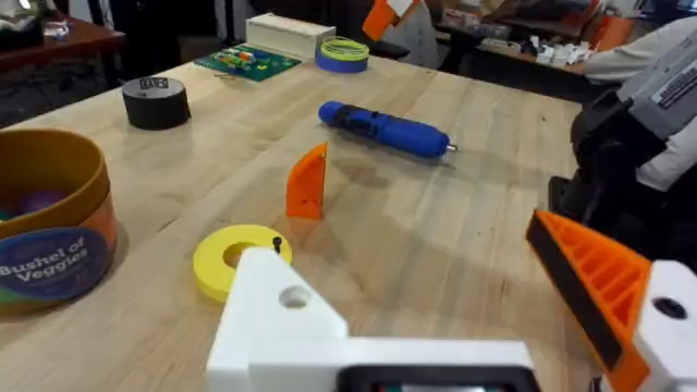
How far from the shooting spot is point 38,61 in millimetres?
1097

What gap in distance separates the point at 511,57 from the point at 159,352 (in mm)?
1865

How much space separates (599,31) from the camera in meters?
1.745

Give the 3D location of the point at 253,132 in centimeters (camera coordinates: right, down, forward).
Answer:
(-14.0, -10.3, 60.2)

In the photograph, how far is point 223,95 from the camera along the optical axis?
700mm

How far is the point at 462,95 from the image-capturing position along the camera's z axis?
837 millimetres

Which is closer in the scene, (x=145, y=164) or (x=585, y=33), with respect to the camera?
(x=145, y=164)

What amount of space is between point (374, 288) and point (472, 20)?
1.769 meters

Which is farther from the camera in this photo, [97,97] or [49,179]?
[97,97]

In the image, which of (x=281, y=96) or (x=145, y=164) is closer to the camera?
(x=145, y=164)

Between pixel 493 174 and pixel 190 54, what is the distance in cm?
234.8

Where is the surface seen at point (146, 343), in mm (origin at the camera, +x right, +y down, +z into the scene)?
(-153, 110, 304)

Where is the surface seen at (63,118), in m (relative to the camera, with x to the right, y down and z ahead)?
(-0.405, -0.118, 0.570)

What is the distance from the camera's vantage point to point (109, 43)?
121.6 centimetres

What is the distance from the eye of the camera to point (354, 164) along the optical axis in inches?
21.81

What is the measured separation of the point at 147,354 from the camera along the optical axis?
0.974ft

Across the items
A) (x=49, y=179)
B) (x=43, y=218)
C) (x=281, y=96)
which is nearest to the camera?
(x=43, y=218)

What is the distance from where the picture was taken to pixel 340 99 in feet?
2.445

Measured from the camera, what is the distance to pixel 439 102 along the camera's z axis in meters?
0.786

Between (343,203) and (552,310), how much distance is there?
24.6 cm

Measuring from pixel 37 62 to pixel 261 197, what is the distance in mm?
1051

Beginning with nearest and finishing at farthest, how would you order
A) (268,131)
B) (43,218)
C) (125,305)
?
1. (43,218)
2. (125,305)
3. (268,131)

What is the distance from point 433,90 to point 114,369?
74.3 centimetres
